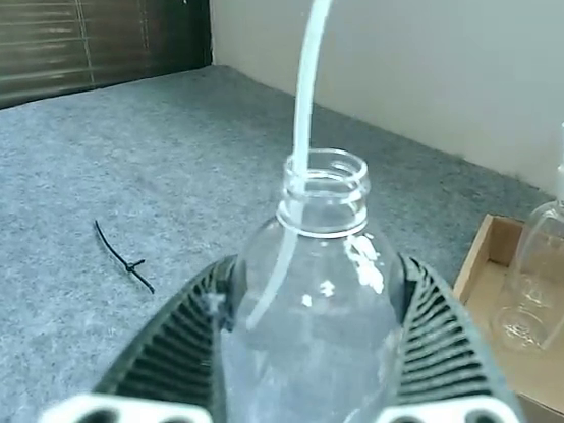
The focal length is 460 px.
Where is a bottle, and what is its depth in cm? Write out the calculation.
Location: (316, 361)
Edge pixels: (231, 286), (402, 286)
Size in the image = 402 − 231 = 171 px
Physical size ≈ 4.1 cm
Depth = focal length × physical size / size in the image = 460 × 4.1 / 171 = 11.0 cm
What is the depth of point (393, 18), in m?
0.52
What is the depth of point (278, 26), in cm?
64.4
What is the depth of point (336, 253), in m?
0.10
